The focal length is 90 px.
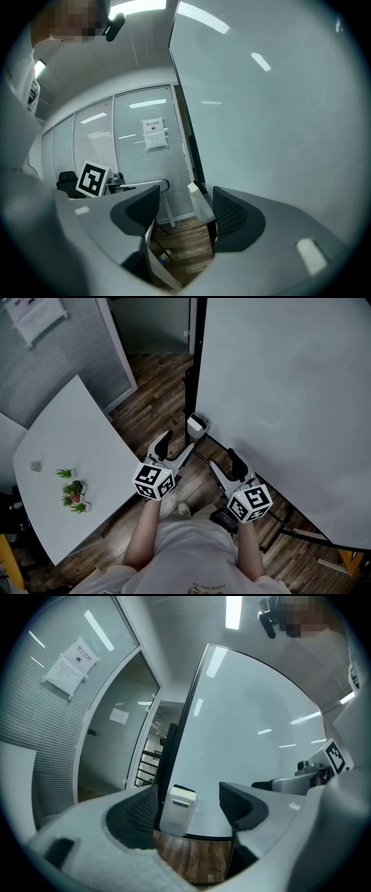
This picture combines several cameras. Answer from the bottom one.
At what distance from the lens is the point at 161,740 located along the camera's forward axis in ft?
0.777

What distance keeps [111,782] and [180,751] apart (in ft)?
5.374

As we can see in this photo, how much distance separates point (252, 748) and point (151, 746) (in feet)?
9.622

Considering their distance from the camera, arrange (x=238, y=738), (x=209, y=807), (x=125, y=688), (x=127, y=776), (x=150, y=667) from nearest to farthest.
(x=209, y=807)
(x=238, y=738)
(x=125, y=688)
(x=150, y=667)
(x=127, y=776)

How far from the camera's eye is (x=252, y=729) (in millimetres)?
242

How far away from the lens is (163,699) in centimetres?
170.7

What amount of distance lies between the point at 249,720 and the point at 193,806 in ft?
0.975

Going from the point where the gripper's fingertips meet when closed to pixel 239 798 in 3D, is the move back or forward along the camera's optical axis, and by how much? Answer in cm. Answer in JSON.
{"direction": "back", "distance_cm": 5.6}

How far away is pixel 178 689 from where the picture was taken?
5.590ft

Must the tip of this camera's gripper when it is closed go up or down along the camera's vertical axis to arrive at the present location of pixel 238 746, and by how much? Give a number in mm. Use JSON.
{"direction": "up", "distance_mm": 46}

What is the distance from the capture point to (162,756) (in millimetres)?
221

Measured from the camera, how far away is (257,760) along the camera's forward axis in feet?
0.743

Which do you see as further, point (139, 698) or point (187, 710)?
point (139, 698)

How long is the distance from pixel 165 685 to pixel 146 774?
2.083m

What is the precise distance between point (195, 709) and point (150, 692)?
1600 mm

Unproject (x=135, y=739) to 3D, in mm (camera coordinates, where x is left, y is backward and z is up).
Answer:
(933, -1454, 71)

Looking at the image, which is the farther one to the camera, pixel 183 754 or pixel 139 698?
pixel 139 698

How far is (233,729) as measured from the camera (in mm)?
244

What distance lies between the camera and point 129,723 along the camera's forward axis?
126.0 centimetres

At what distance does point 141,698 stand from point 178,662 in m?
1.145

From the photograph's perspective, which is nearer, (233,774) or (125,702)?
(233,774)

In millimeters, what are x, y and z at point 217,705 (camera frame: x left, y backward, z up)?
(-98, -257, 121)

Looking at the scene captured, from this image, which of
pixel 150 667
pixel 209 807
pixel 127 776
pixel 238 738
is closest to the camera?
pixel 209 807

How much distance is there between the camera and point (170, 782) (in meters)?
0.222

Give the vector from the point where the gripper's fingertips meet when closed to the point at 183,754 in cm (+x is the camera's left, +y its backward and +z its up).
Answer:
(1.5, -12.4, 2.3)

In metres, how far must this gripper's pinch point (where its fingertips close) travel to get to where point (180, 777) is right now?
0.123

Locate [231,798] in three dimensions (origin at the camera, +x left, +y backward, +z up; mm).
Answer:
(-38, -63, -48)
